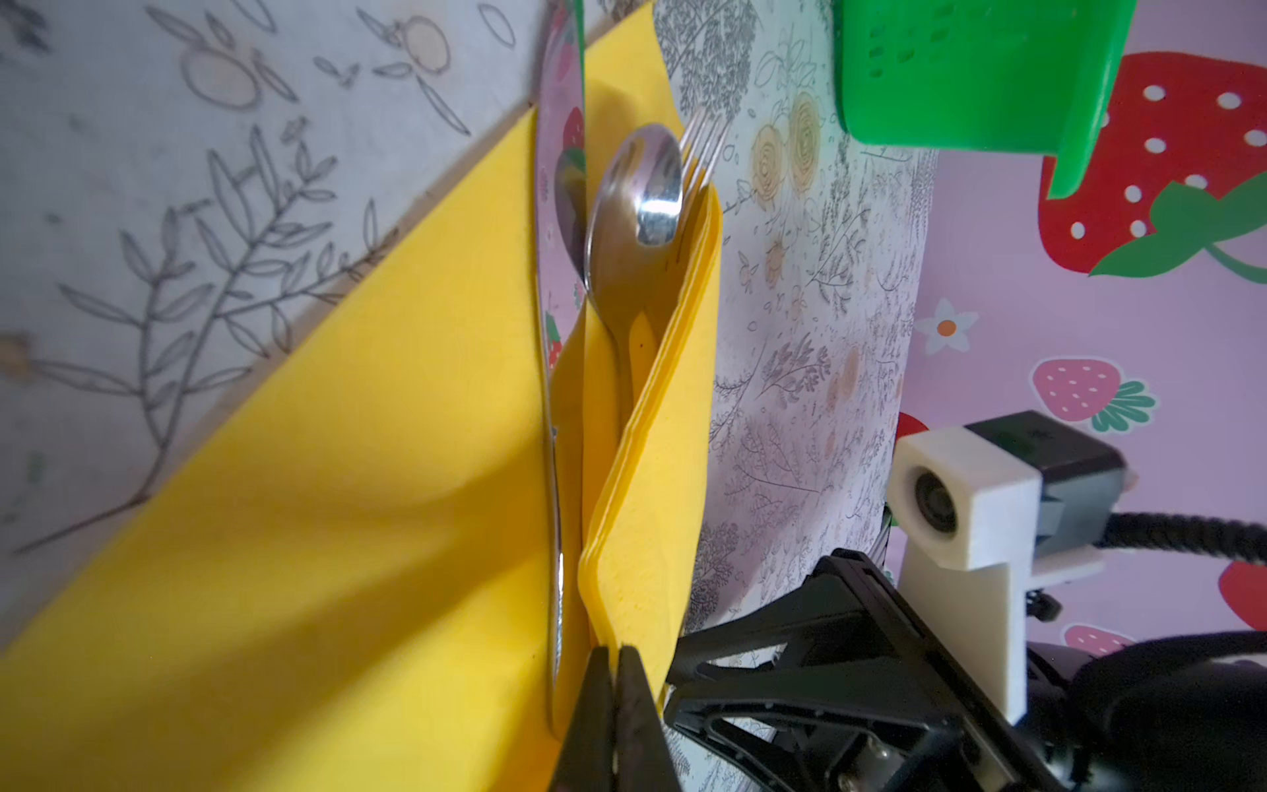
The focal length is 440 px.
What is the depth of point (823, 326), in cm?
27.5
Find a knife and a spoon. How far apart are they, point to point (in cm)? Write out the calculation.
Knife: at (561, 92), depth ≈ 10.1 cm
Spoon: at (631, 232), depth ≈ 11.1 cm
Offset across the image ≈ 3.1 cm
Depth offset = 11.1 - 10.1 = 1.0 cm
Straight-line distance = √(offset across the image² + depth offset²) = √(3.1² + 1.0²) = 3.3 cm
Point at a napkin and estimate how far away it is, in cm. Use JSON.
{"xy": [301, 633], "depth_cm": 8.1}
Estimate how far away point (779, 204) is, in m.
0.199
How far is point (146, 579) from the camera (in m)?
0.064
